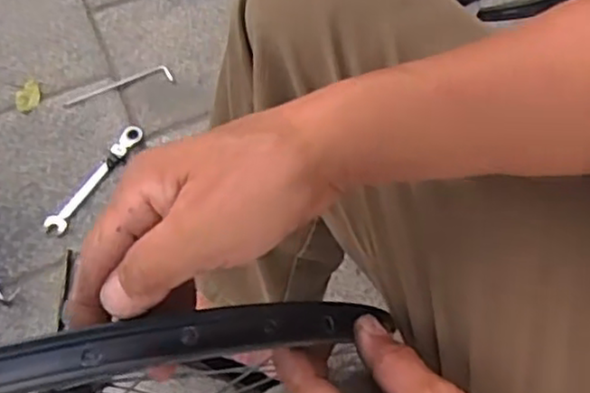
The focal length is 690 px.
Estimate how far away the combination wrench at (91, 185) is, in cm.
90.1
